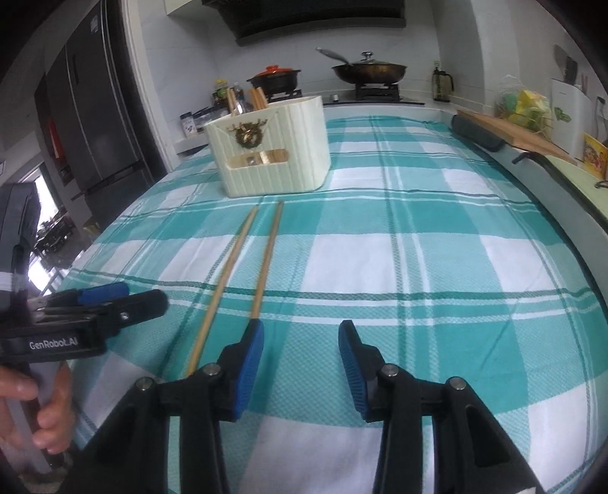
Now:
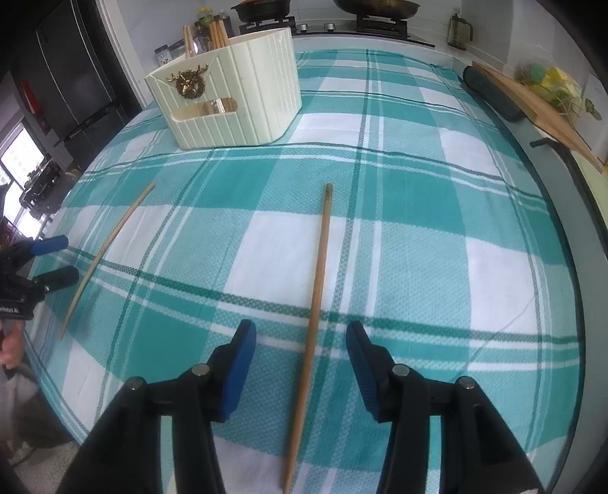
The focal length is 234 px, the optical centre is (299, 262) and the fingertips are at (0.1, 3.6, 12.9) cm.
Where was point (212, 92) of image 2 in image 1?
[267, 143]
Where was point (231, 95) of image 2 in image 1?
[284, 146]
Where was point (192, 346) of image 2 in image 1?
[273, 337]
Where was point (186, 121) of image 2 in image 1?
[239, 169]
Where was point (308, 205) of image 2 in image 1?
[357, 228]
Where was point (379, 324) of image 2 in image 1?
[436, 296]
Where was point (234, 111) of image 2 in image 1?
[286, 161]
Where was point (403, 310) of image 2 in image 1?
[450, 284]
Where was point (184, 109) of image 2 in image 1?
[239, 158]
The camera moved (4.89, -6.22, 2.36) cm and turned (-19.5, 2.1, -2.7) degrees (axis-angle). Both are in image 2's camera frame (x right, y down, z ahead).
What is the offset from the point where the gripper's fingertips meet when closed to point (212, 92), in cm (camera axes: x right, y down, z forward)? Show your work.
In image 1: (267, 143)
Lens distortion: too large to triangulate
Depth by eye ≈ 17.8 cm
Right of the camera ≈ -8.9 cm
Down from the camera ≈ -17.3 cm
From the fingertips = (right, down, depth) − fingertips = (-8.9, -17.3, 17.8) − (0.1, 3.6, 12.9) = (-9.0, -20.9, 4.9) cm
Between the fingers? no
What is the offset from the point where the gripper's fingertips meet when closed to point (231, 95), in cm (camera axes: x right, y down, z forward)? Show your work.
In image 1: (284, 146)
Lens distortion: too large to triangulate
Depth by eye ≈ 18.0 cm
Right of the camera ≈ -6.8 cm
Down from the camera ≈ -16.6 cm
From the fingertips = (right, down, depth) − fingertips = (-6.8, -16.6, 18.0) − (0.1, 3.6, 12.9) = (-6.9, -20.2, 5.1) cm
Between the fingers? no
